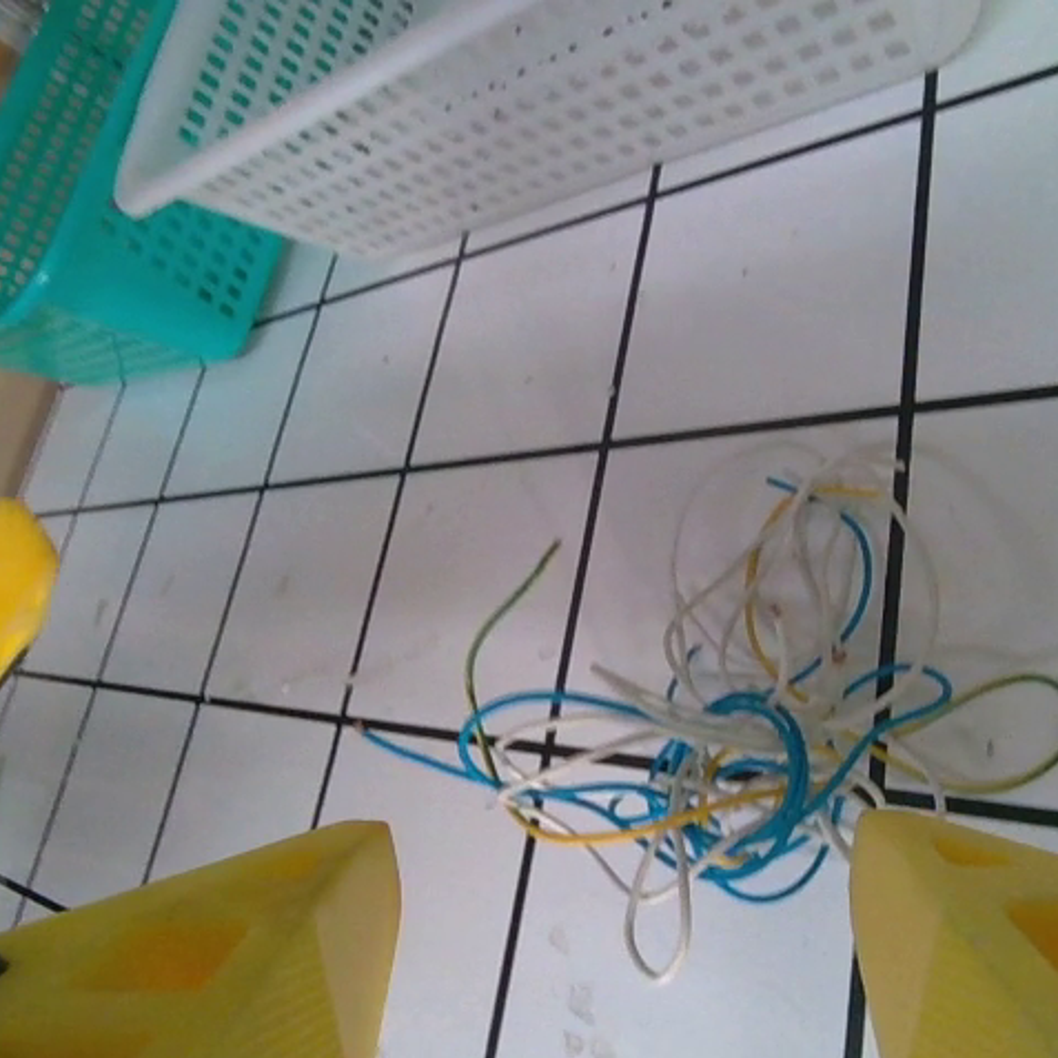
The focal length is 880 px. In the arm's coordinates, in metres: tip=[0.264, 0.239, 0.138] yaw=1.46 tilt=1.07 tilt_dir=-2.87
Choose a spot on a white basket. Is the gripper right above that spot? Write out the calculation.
White basket: at (367, 127)
Spot straight below the gripper: (963, 926)
Error right in the picture ≈ -0.116 m
Error up in the picture ≈ 0.245 m
Picture right, in the arm's axes = (cos(yaw), sin(yaw)) = (cos(1.46), sin(1.46)) = (0.111, 0.994)
Picture up, in the arm's axes = (-sin(yaw), cos(yaw)) = (-0.994, 0.111)
Move = error right × picture right + error up × picture up = -0.116 × (0.111, 0.994) + 0.245 × (-0.994, 0.111) = (-0.256, -0.088) m
Goal = tip + move = (0.264, 0.239) + (-0.256, -0.088) = (0.008, 0.151) m
Length of the move = √((-0.256)² + (-0.088)²) = 0.271 m
Lined up (within 0.02 m)? 0.271 ≥ 0.02, so no
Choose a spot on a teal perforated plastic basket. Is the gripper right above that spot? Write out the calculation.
Teal perforated plastic basket: at (41, 282)
Spot straight below the gripper: (963, 926)
Error right in the picture ≈ -0.282 m
Error up in the picture ≈ 0.250 m
Picture right, in the arm's axes = (cos(yaw), sin(yaw)) = (cos(1.46), sin(1.46)) = (0.111, 0.994)
Picture up, in the arm's axes = (-sin(yaw), cos(yaw)) = (-0.994, 0.111)
Move = error right × picture right + error up × picture up = -0.282 × (0.111, 0.994) + 0.250 × (-0.994, 0.111) = (-0.280, -0.253) m
Goal = tip + move = (0.264, 0.239) + (-0.280, -0.253) = (-0.016, -0.014) m
Length of the move = √((-0.280)² + (-0.253)²) = 0.377 m
Lined up (within 0.02 m)? 0.377 ≥ 0.02, so no
